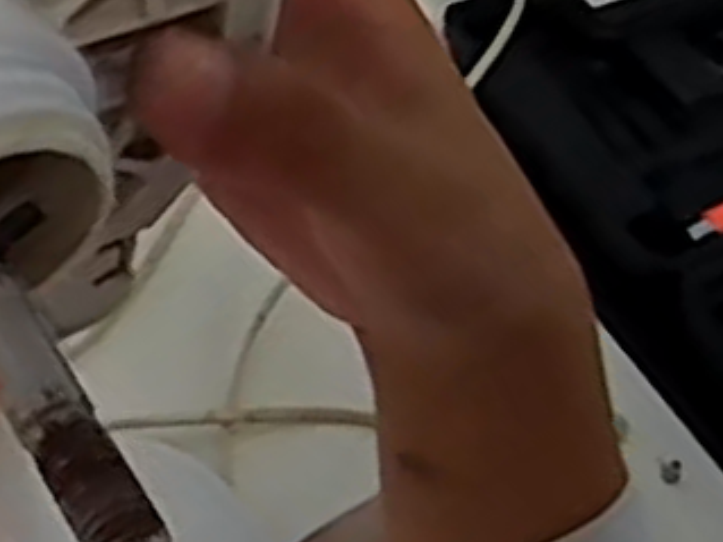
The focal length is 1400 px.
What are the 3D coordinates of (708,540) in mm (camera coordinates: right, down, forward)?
(121, 94, 487)

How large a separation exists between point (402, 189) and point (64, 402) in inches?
3.45

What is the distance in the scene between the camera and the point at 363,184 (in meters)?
0.210

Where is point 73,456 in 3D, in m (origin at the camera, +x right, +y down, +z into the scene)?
(-0.028, 0.018, 0.138)

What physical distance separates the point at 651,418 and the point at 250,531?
0.544ft

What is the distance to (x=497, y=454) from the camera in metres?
0.288

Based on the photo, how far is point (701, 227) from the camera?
54.5cm

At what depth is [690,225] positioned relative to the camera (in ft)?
1.800

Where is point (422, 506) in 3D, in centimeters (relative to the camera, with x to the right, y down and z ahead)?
(1.3, 5.0, 29.9)

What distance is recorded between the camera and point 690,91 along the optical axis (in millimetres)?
600

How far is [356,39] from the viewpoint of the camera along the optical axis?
0.230 meters

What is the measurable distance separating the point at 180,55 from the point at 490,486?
0.137m

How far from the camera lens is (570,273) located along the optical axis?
0.275m

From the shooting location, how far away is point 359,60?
23.1 centimetres

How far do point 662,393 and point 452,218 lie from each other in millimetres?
319

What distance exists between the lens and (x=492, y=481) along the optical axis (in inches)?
11.44
